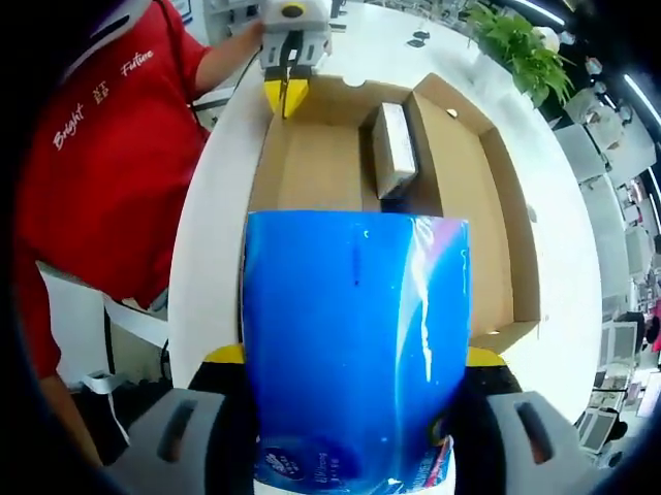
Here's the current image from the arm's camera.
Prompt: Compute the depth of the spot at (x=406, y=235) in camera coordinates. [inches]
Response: around 3.0 in

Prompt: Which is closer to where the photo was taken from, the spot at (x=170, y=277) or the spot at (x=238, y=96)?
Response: the spot at (x=170, y=277)

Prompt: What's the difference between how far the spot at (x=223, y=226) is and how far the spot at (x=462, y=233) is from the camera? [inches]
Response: around 5.8 in

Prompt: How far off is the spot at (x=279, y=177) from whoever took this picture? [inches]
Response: around 9.4 in

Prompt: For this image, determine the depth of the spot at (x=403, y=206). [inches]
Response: around 9.6 in

